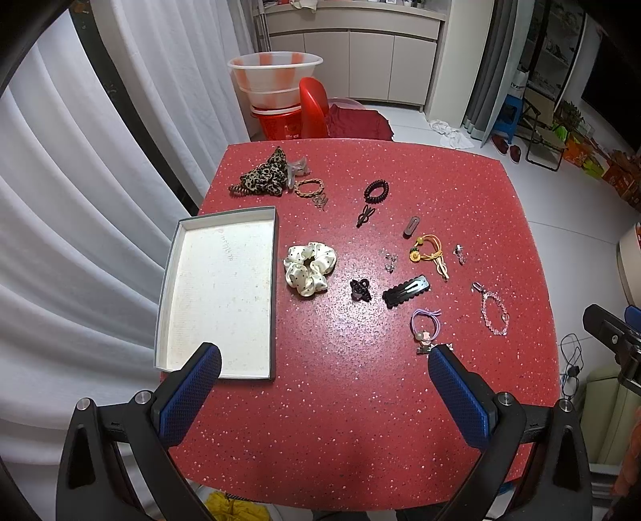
toward the red bucket near column 281, row 124, the camera-relative depth direction for the white tray near column 219, row 284: farther
toward the white dotted scrunchie near column 308, row 281, the camera-relative depth direction for the red bucket near column 281, row 124: closer
The direction the white tray near column 219, row 284 must move sideways to be horizontally centred in the image is right.
Vertical direction of the red bucket near column 281, row 124 from the white dotted scrunchie near column 308, row 281 in the frame: up
